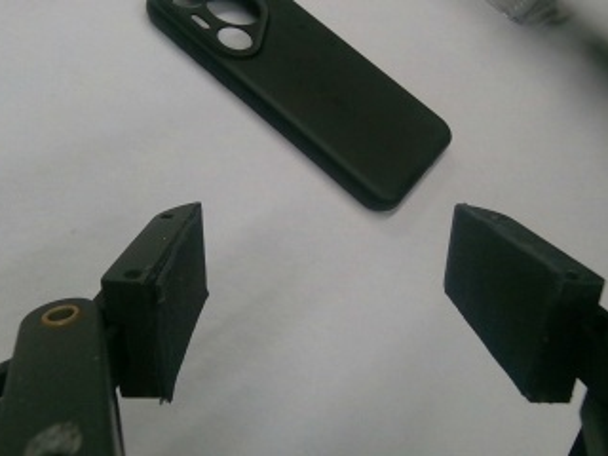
The spot at (272, 95) appears at a camera distance of 0.20 metres.
In the real scene, the spot at (375, 331) and the spot at (71, 407) are separated by 0.13 metres, point to point.
The straight-line distance between the spot at (272, 394) and the spot at (67, 377) is 0.10 metres.
The 3D distance between the spot at (65, 80) and the spot at (114, 297) comes to 0.15 metres.
Depth-wise, of the spot at (65, 80) and the spot at (114, 297), the nearer is the spot at (114, 297).
The range from the camera to the spot at (272, 394) is 0.14 metres.
